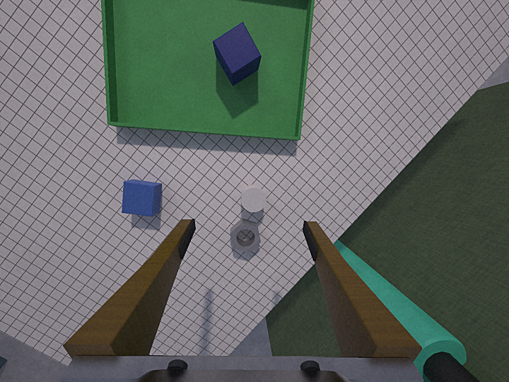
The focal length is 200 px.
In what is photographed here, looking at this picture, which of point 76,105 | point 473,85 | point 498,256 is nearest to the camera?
point 76,105

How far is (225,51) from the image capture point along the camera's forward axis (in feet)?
0.582

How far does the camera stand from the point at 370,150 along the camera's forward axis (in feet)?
0.787

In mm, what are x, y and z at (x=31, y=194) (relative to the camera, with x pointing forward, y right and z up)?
(217, -240, -3)

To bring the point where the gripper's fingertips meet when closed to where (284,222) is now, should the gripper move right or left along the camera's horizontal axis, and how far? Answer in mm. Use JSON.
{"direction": "right", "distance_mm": 40}

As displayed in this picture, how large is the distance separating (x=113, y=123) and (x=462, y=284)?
561 mm

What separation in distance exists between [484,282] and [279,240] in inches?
14.06

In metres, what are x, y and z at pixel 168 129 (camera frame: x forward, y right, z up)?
(0.202, -0.087, 0.062)

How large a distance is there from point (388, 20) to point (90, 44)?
31.0 centimetres

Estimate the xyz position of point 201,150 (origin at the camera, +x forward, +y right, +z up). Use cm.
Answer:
(22.4, -5.9, 4.4)

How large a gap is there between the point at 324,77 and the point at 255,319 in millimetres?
309

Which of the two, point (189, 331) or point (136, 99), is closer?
point (136, 99)

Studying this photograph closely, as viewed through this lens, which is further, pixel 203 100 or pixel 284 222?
pixel 284 222

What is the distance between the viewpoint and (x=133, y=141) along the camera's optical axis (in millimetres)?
216

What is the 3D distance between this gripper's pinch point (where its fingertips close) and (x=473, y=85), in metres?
0.317

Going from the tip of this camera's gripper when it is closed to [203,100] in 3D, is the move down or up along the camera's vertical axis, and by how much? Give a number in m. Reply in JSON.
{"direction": "up", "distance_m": 0.118}

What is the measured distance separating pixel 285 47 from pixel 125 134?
0.192 meters

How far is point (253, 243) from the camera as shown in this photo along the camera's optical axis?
0.230 metres

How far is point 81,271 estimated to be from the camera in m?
0.236

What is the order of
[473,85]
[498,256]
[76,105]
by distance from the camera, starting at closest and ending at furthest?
[76,105] < [473,85] < [498,256]

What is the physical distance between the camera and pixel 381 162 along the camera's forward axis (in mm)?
244

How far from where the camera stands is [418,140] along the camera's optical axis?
0.243 metres

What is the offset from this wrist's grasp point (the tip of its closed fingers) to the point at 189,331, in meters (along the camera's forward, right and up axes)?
(0.126, -0.082, -0.160)

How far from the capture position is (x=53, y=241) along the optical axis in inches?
8.94

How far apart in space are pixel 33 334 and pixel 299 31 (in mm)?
465

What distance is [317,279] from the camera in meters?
0.620

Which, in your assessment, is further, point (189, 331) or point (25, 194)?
point (189, 331)
